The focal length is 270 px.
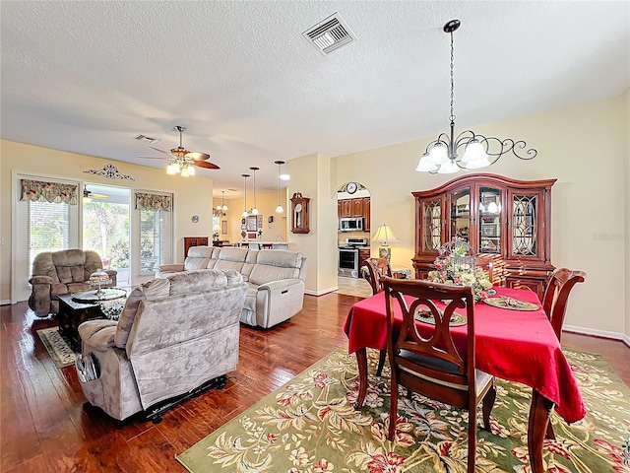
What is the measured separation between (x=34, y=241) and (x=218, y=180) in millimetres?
4200

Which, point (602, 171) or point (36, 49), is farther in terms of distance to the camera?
point (602, 171)

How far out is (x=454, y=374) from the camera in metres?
1.43

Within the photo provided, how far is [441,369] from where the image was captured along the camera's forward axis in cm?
154

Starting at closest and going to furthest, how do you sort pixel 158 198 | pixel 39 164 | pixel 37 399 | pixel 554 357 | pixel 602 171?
1. pixel 554 357
2. pixel 37 399
3. pixel 602 171
4. pixel 39 164
5. pixel 158 198

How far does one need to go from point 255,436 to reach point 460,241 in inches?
84.5

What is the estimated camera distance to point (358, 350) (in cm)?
194

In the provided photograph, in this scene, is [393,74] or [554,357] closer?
[554,357]

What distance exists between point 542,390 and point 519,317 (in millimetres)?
497

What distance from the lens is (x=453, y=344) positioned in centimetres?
141

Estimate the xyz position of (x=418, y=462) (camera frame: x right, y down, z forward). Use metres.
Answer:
(0.58, 1.26, 1.52)

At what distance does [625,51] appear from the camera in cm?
242

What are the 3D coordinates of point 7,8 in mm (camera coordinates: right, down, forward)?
(-2117, -1568, 1872)

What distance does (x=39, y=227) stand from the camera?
16.4 ft

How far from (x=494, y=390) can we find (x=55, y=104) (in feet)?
17.2

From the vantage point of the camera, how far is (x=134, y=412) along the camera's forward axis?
5.77ft

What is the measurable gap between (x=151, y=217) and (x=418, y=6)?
6776 mm

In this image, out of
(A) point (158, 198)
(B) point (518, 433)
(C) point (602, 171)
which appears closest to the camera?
(B) point (518, 433)

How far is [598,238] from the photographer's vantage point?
3.32 m

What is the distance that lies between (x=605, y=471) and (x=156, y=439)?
2545 mm

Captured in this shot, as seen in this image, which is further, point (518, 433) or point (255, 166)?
point (255, 166)

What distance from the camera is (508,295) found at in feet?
7.49

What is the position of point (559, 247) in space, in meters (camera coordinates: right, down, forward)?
(3.17, 0.15, 3.53)
